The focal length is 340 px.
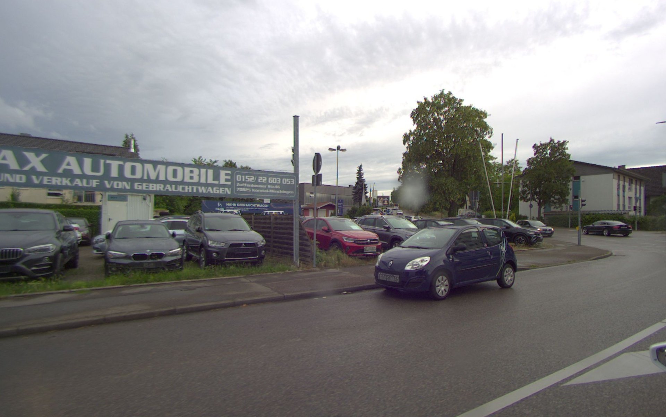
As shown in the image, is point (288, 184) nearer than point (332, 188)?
Yes

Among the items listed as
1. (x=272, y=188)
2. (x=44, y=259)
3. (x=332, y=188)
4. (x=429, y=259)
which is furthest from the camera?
(x=332, y=188)

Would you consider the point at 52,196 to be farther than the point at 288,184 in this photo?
Yes

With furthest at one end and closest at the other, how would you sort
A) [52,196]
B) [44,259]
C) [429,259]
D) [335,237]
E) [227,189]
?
[52,196]
[335,237]
[227,189]
[44,259]
[429,259]

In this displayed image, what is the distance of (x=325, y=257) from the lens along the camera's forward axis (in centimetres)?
1064

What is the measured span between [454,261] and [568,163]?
5785 centimetres

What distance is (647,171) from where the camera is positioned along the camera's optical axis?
66228mm

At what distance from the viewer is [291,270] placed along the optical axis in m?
9.57

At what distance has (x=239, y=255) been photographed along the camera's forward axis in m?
9.70

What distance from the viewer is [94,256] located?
12404mm

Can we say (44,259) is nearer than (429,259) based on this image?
No

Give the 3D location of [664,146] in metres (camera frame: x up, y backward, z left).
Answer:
(6.29, -34.54, -33.23)

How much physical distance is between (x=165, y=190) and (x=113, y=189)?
1087 mm

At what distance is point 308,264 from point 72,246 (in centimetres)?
692

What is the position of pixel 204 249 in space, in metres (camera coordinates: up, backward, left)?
(-1.01, -9.42, 3.61)

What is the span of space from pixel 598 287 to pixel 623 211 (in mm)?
50521

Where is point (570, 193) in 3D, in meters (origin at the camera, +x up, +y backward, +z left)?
(2.58, -53.27, -36.66)

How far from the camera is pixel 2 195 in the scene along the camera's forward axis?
2854cm

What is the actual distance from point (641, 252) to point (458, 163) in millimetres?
26646

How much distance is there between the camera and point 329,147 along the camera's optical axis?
3505cm

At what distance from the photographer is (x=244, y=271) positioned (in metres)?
9.13

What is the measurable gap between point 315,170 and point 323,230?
2.98 meters

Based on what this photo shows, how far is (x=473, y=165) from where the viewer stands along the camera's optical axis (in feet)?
124
